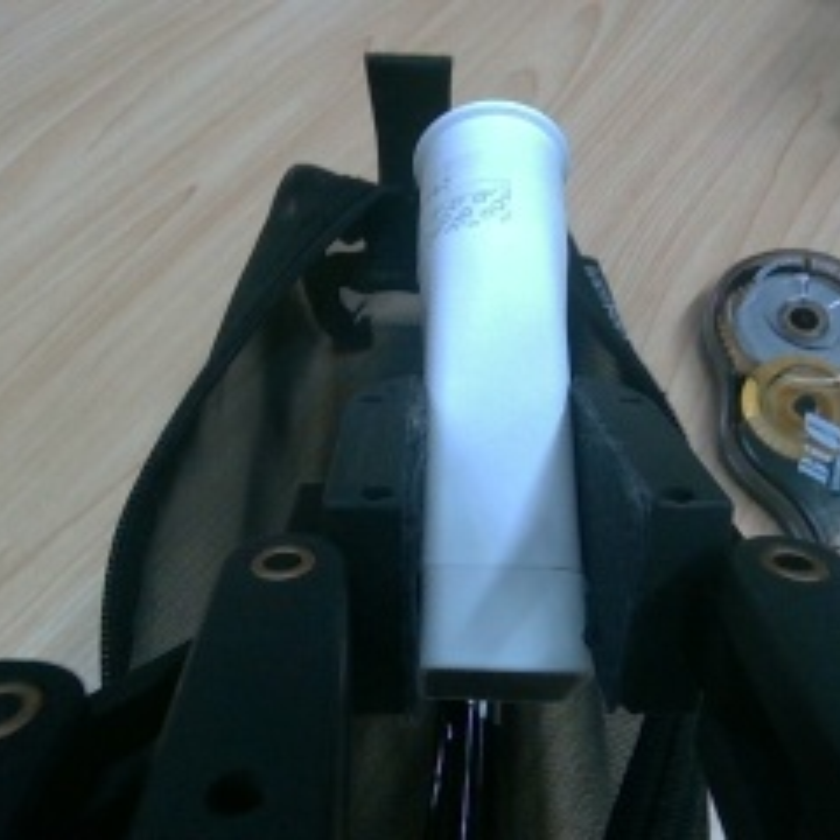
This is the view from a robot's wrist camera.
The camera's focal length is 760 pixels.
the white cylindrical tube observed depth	10.8 centimeters
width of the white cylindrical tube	2.0 centimeters
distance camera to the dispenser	19.5 centimeters
